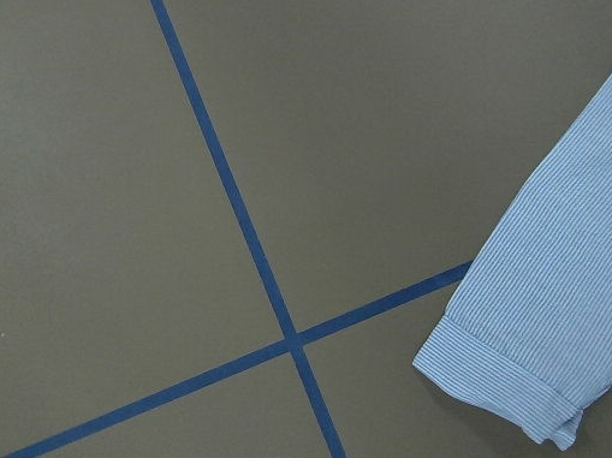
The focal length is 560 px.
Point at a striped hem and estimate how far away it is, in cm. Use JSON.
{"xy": [464, 366], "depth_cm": 39.5}
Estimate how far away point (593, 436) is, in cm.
38.5
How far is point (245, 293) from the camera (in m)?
0.434
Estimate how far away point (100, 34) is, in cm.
48.8
